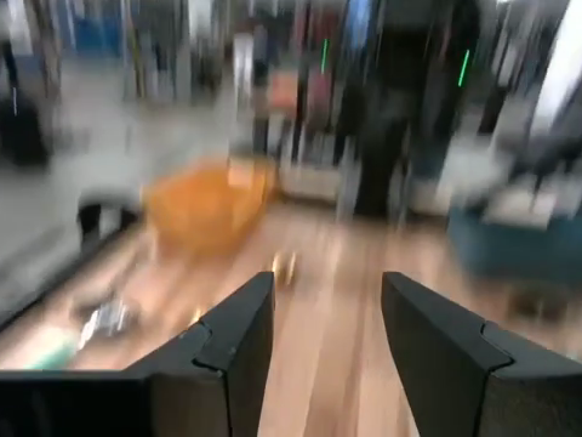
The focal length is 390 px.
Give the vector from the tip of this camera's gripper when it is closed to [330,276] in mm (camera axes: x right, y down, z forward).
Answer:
(43, 60, 434)

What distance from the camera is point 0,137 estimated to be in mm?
3034

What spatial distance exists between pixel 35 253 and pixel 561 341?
2.405 meters

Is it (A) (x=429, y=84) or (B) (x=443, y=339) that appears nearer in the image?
(B) (x=443, y=339)

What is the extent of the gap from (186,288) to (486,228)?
1.575 ft

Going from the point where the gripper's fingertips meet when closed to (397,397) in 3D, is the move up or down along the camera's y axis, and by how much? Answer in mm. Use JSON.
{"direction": "down", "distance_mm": 148}

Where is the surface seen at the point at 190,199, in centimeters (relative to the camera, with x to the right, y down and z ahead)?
(-17.3, -3.3, 68.5)

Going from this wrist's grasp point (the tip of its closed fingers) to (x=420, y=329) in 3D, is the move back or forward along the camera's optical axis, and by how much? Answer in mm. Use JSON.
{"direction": "back", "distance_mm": 28}

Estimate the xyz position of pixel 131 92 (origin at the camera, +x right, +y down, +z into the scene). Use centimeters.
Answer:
(-187.4, -147.6, 463.8)

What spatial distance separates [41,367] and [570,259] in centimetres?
61.2

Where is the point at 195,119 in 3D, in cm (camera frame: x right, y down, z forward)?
(-108.7, -113.0, 451.3)

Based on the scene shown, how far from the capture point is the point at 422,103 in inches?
14.91

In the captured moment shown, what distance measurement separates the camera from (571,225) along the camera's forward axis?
59.5 cm

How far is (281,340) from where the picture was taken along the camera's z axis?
425 millimetres

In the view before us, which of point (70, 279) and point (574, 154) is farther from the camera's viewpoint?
point (574, 154)

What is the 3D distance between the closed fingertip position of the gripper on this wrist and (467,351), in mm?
49

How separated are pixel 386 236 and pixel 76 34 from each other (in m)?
4.932

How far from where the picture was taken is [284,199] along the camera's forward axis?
76.8cm

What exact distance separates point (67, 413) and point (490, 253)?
1.797 feet

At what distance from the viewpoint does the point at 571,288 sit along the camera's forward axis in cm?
51.7

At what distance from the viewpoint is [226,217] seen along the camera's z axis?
55.3cm

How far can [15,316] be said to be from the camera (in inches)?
16.69

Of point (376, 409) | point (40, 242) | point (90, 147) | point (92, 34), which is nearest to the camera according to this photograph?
point (376, 409)

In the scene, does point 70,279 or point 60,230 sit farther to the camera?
point 60,230

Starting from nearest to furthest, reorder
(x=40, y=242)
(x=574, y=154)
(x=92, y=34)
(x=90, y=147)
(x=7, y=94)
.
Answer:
(x=574, y=154), (x=40, y=242), (x=7, y=94), (x=90, y=147), (x=92, y=34)

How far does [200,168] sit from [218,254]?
195 mm

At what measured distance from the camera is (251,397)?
74 mm
